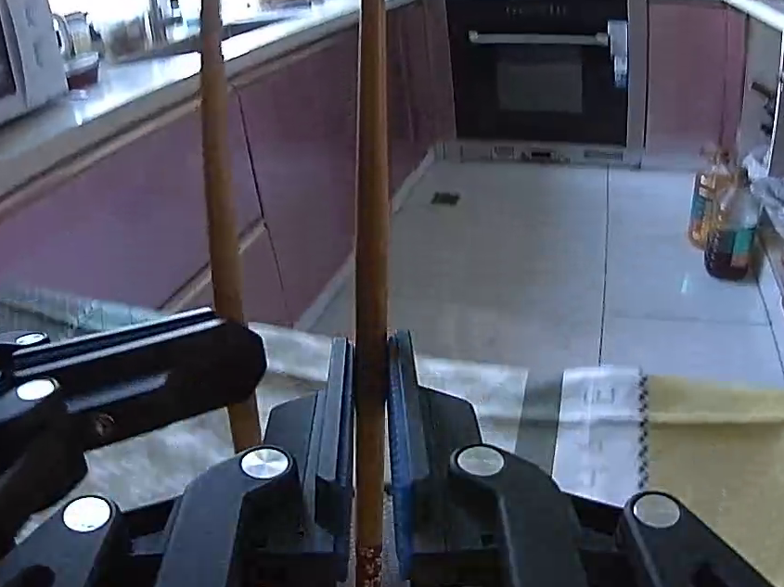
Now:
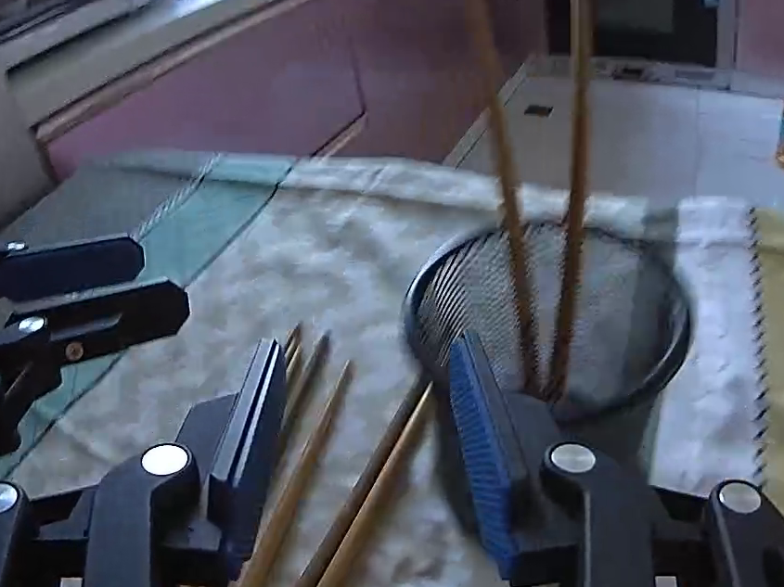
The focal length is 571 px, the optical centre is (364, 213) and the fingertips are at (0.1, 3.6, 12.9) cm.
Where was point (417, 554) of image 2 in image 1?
out of view
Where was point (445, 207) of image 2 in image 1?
[312, 382]
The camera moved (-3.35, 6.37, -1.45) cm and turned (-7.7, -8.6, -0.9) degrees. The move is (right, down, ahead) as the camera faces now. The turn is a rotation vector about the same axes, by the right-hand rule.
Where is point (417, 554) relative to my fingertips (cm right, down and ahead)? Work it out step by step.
In image 1: out of view, so can't triangulate
Depth ~ 18.9 cm
Right of the camera ~ 2.0 cm
Down from the camera ~ 13.0 cm
Offset = (right, down, depth) - fingertips = (2.0, 13.0, 18.9) - (0.1, 3.6, 12.9) = (1.9, 9.4, 6.0) cm
Between the fingers? no
